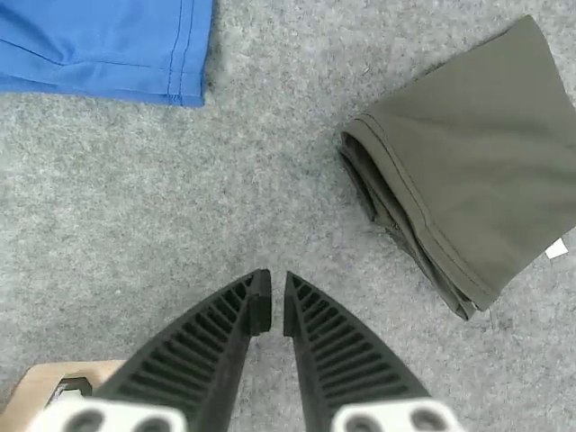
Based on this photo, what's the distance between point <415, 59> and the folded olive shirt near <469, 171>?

8.7 cm

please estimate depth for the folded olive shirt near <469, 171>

27.9 cm

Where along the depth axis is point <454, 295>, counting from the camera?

28.1 cm

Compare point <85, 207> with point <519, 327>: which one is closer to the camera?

point <85, 207>

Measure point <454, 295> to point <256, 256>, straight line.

13.9 cm

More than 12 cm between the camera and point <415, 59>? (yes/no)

yes

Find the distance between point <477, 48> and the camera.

28.7 cm

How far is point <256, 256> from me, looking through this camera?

26.8 cm

